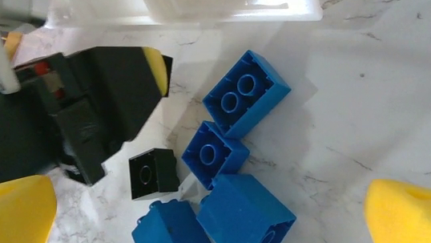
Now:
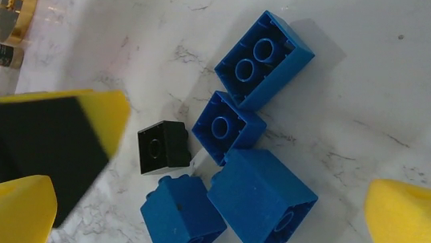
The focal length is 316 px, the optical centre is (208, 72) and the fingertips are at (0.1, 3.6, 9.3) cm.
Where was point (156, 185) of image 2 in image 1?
[147, 209]
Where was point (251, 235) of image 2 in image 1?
out of view
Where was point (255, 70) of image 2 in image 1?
[239, 103]
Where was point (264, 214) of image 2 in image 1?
[249, 233]
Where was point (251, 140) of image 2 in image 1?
[236, 166]
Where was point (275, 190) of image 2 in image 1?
[259, 211]
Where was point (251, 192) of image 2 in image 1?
[237, 213]
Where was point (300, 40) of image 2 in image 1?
[278, 76]
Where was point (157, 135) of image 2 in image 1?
[148, 162]
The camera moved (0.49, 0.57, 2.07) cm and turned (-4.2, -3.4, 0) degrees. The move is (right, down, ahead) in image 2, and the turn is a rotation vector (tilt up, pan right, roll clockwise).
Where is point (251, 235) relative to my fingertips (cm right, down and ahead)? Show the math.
Same point in image 1: out of view, so can't triangulate
Estimated depth ≈ 14.6 cm
Right of the camera = (x - centre x) * depth / focal length = (251 - 208) * 14.6 / 316 = 2.0 cm
Down from the camera = (y - centre y) * depth / focal length = (235 - 72) * 14.6 / 316 = 7.5 cm
From the fingertips = (right, down, depth) - fingertips = (2.0, 7.5, 14.6) - (0.1, 3.6, 9.3) = (1.9, 3.9, 5.3) cm
Between the fingers? no
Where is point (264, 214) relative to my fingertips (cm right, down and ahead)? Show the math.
Same point in image 1: (249, 233)
Lens distortion: small
Corrected for the turn = (249, 233) rotated by (4.2, 3.4, 0) degrees = (267, 206)
Disparity in y = 206 - 214 = -8 px, too small to triangulate
Estimated depth ≈ 14.3 cm
Right of the camera = (x - centre x) * depth / focal length = (264 - 208) * 14.3 / 316 = 2.5 cm
Down from the camera = (y - centre y) * depth / focal length = (214 - 72) * 14.3 / 316 = 6.4 cm
From the fingertips = (right, down, depth) - fingertips = (2.5, 6.4, 14.3) - (0.1, 3.6, 9.3) = (2.4, 2.8, 5.0) cm
Between the fingers? no
